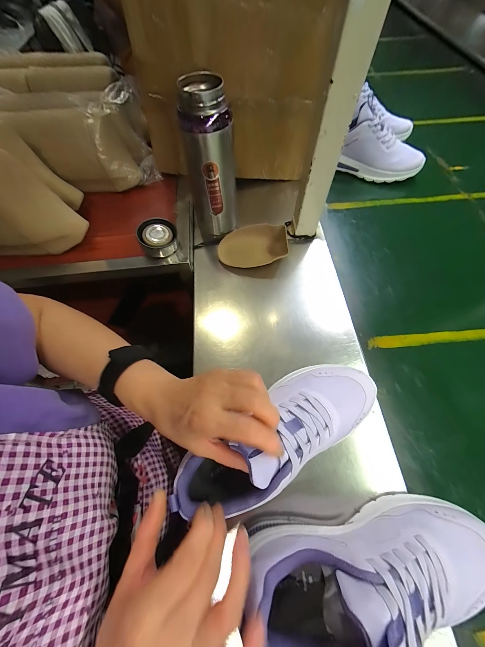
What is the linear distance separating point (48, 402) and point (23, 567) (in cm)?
11.3

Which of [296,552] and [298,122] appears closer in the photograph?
[296,552]

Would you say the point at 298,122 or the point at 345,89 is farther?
the point at 298,122

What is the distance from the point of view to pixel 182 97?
0.287 metres

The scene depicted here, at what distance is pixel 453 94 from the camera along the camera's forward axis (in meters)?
0.892

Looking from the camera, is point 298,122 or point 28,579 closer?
point 28,579

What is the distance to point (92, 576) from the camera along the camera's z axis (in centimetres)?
18.7

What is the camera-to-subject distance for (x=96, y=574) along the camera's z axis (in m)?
0.191

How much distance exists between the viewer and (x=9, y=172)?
0.347 metres

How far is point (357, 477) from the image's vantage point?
29.3 centimetres

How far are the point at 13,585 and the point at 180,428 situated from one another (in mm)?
125

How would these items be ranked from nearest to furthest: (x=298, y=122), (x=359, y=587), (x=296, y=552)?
(x=359, y=587), (x=296, y=552), (x=298, y=122)

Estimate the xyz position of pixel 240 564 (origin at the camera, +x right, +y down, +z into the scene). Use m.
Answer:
(-0.002, 0.171, 0.165)

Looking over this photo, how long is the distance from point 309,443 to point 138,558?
16.6 centimetres

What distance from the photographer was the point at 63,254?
44.6cm

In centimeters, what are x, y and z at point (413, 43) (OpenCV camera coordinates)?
(73.9, -120.6, 100.1)

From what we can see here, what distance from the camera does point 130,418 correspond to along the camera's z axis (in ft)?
1.221

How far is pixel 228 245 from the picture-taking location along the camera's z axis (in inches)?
17.66

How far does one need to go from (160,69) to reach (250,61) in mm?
259

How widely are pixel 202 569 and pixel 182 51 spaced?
31.04 inches

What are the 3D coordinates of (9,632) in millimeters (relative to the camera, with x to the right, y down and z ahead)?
(-137, 181, 136)

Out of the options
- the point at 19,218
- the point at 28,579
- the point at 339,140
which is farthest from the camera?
the point at 19,218

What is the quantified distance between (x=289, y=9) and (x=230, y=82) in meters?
0.119
